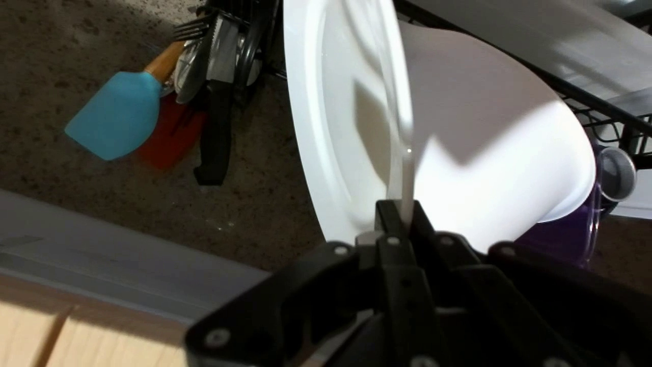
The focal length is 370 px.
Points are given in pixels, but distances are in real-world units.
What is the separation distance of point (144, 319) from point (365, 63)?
0.190 metres

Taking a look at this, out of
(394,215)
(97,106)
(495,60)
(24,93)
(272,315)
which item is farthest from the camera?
(24,93)

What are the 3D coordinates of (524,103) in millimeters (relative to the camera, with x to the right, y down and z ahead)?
(137, -57, 262)

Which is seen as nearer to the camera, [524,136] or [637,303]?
[637,303]

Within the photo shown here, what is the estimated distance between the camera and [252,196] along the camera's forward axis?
19.56 inches

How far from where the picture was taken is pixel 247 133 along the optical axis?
49.9cm

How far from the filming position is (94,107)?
1.121 ft

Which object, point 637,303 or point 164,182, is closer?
point 637,303

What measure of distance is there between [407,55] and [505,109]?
0.080m

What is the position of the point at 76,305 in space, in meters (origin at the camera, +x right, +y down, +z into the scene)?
(-0.139, 0.067, 0.206)

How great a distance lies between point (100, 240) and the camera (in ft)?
1.439

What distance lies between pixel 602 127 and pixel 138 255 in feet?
1.761

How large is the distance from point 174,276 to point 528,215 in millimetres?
377

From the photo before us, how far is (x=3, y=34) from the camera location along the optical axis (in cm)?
44.0

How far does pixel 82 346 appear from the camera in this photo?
7.58 inches

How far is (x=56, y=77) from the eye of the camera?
45.0cm

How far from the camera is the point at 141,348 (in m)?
0.199

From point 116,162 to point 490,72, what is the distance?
42.8 cm

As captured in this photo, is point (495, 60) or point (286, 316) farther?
point (495, 60)

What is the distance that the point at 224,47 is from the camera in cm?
41.1

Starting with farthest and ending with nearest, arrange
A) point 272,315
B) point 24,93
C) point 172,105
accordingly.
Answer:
1. point 24,93
2. point 172,105
3. point 272,315

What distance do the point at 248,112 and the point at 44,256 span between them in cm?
27.4

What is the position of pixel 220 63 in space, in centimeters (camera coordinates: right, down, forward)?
(-11.5, -12.8, 39.8)
